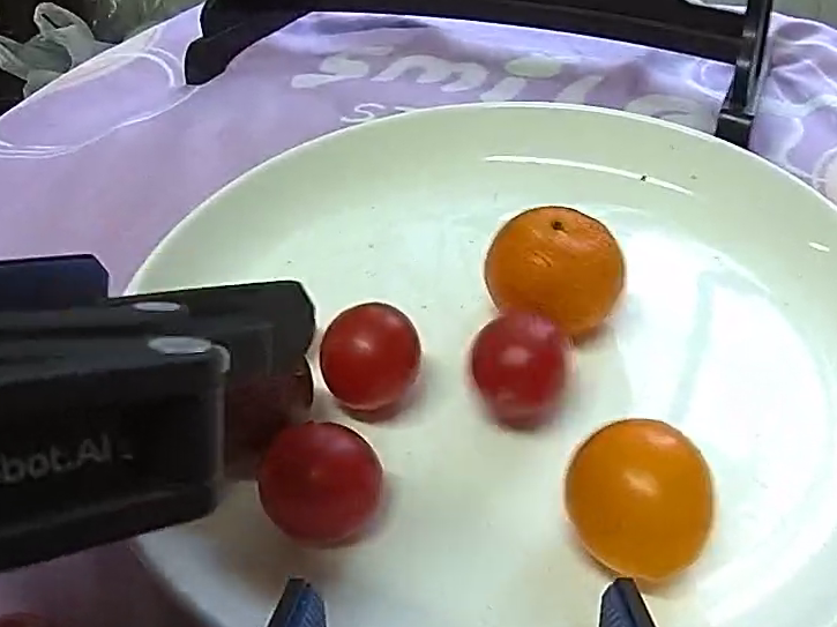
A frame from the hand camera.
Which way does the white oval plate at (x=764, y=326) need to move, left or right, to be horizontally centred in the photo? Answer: left
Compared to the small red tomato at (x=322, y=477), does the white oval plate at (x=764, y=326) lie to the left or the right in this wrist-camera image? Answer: right
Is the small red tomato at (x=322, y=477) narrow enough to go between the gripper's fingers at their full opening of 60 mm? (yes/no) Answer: yes
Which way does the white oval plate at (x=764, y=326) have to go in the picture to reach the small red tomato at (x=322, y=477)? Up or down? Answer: down
